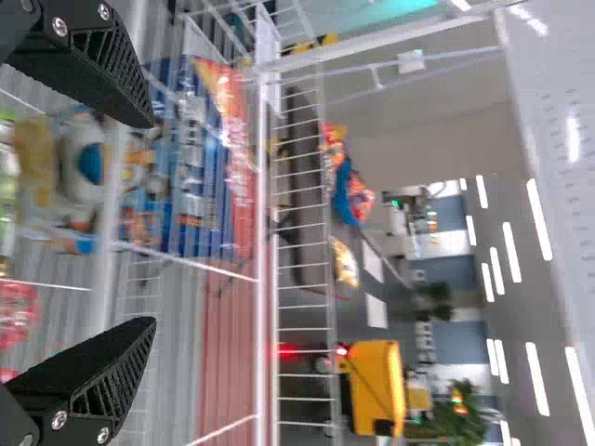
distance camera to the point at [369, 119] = 72 in
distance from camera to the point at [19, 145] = 18 in
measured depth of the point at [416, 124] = 70 in
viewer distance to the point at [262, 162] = 21 in
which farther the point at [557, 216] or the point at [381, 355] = the point at [381, 355]
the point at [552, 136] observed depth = 16 in
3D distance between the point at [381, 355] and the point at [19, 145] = 121 in
